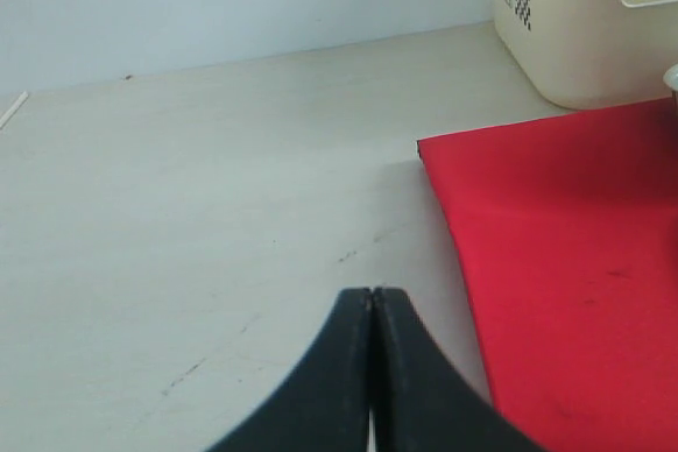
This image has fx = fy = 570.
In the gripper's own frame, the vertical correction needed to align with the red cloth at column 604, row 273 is 92 millimetres down.
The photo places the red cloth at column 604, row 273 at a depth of 323 millimetres.
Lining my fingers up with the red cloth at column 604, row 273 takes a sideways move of 129 millimetres right.
